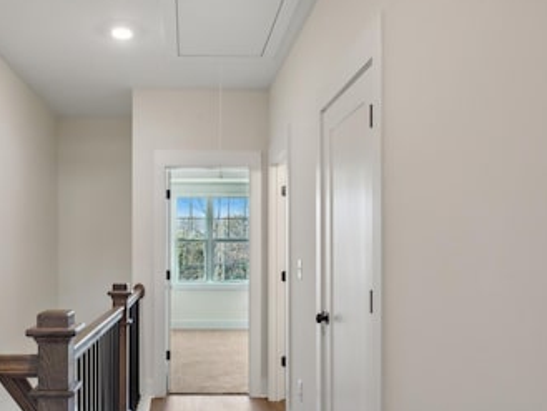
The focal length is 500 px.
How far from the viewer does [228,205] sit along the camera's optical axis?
8408 millimetres

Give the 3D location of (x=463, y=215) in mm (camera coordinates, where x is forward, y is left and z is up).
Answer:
(1448, -497, -34)

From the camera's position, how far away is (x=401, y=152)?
1849 millimetres

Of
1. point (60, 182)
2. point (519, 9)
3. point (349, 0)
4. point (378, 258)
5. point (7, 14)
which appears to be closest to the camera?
point (519, 9)

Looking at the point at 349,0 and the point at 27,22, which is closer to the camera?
the point at 349,0

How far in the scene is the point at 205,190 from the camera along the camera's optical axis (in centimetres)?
833

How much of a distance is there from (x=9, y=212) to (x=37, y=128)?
3.63 ft

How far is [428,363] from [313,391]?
150 cm

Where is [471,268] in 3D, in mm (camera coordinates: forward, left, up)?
(1391, -503, -170)

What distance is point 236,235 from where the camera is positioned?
838 centimetres

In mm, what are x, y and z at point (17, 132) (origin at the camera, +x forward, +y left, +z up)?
(4013, 2146, 616)

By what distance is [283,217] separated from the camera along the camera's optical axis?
14.1 ft

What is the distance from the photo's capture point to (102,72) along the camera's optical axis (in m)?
3.98

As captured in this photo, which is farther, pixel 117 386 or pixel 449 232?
pixel 117 386

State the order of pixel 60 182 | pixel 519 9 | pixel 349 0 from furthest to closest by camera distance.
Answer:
1. pixel 60 182
2. pixel 349 0
3. pixel 519 9

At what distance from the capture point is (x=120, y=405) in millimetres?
2689

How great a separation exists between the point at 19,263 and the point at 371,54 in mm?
3340

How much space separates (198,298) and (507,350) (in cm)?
732

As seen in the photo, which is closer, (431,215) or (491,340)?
(491,340)

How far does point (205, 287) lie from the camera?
27.0ft

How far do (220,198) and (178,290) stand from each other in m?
1.68

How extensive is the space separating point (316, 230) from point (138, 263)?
199 centimetres

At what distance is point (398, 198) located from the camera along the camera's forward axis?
186cm
